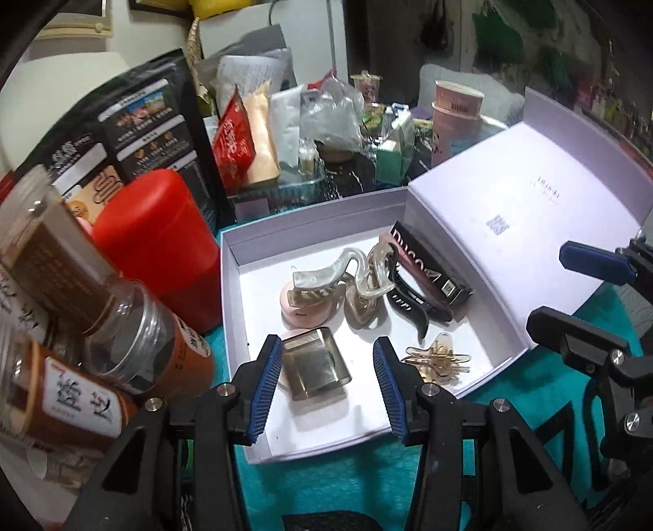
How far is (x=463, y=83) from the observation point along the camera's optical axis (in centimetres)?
50.6

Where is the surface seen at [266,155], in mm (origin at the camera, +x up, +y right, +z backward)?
(159, -76, -295)

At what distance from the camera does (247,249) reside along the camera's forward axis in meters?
0.276

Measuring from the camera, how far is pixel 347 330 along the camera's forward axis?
23.2cm

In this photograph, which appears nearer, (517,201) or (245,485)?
(245,485)

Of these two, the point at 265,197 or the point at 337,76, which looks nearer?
the point at 265,197

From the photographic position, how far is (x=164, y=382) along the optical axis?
5.73 inches

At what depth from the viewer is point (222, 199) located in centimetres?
31.2

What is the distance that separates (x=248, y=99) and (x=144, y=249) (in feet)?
0.971

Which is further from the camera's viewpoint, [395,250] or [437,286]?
[395,250]

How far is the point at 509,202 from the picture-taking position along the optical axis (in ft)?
0.646

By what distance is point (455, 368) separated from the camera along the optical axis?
0.616 ft

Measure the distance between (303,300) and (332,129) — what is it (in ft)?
0.852

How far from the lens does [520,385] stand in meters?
0.174

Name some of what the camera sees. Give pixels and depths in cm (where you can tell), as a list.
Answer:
- dark carton (429, 270): 23.3 cm
- open white box (229, 286)
- black clip (408, 302): 22.5 cm
- round pink compact (304, 315): 22.2 cm
- box lid (510, 229): 18.8 cm
- amber clip (439, 362): 18.2 cm

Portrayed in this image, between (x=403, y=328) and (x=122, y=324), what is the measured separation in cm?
23.5

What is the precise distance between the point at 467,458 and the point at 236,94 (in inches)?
19.77

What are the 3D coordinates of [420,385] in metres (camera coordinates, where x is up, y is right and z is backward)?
(-0.039, 0.035, -0.080)
